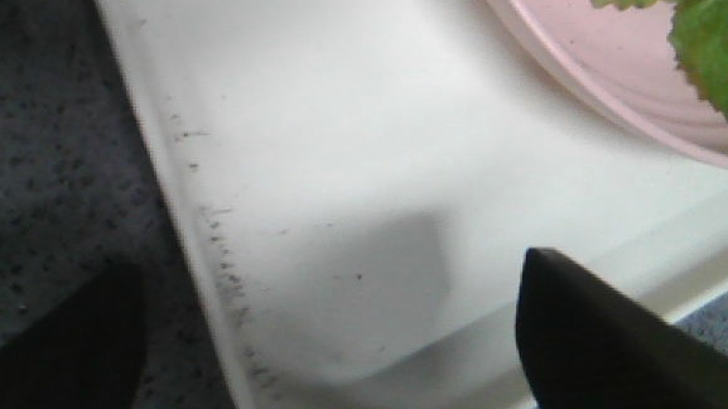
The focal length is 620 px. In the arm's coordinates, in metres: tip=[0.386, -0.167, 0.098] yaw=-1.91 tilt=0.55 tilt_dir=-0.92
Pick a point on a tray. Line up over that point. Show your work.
Tray: pixel (362, 150)
Where the gripper would land: (304, 282)
Gap right in the image ~ 0.013 m
Gap up in the image ~ 0.029 m
Image right, in the arm's axes = (cos(yaw), sin(yaw)) = (cos(-1.91), sin(-1.91)) = (-0.333, -0.943)
Image up, in the arm's axes = (-sin(yaw), cos(yaw)) = (0.943, -0.333)
Move = gap right * image right + gap up * image up = 0.013 * (-0.333, -0.943) + 0.029 * (0.943, -0.333) = (0.023, -0.022) m
Target = tip + move = (0.386, -0.167) + (0.023, -0.022) = (0.409, -0.189) m
Distance to move = sqrt(0.023**2 + (-0.022)**2) = 0.032 m
Lined up to begin with (within 0.02 m)? 0.032 >= 0.02, so no
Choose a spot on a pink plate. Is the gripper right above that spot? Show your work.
Pink plate: pixel (610, 53)
Where the gripper would land: (304, 282)
Gap right in the image ~ 0.077 m
Gap up in the image ~ 0.055 m
Image right, in the arm's axes = (cos(yaw), sin(yaw)) = (cos(-1.91), sin(-1.91)) = (-0.333, -0.943)
Image up, in the arm's axes = (-sin(yaw), cos(yaw)) = (0.943, -0.333)
Move = gap right * image right + gap up * image up = 0.077 * (-0.333, -0.943) + 0.055 * (0.943, -0.333) = (0.026, -0.091) m
Target = tip + move = (0.386, -0.167) + (0.026, -0.091) = (0.412, -0.258) m
Distance to move = sqrt(0.026**2 + (-0.091)**2) = 0.095 m
Lined up (within 0.02 m)? 0.095 >= 0.02, so no
